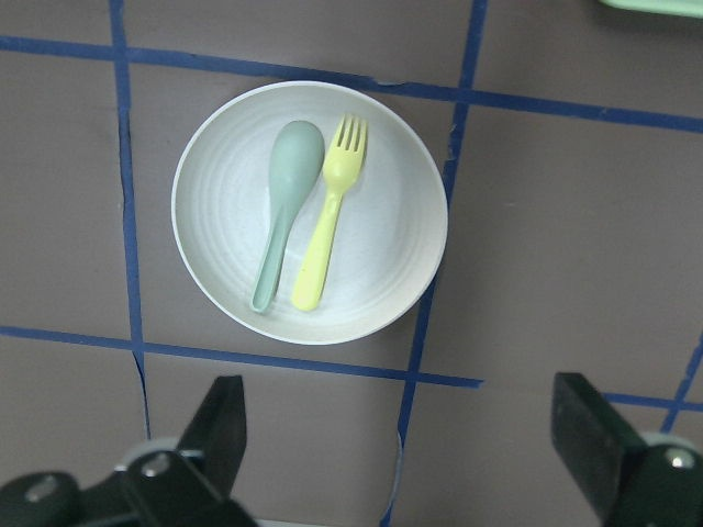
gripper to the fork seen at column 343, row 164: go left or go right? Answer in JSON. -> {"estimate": "left"}
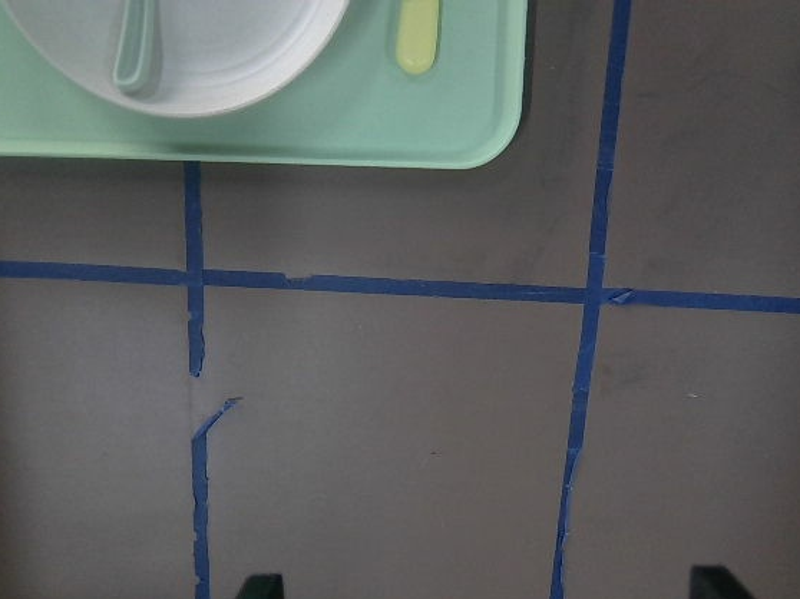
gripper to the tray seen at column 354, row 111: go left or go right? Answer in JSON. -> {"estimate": "left"}
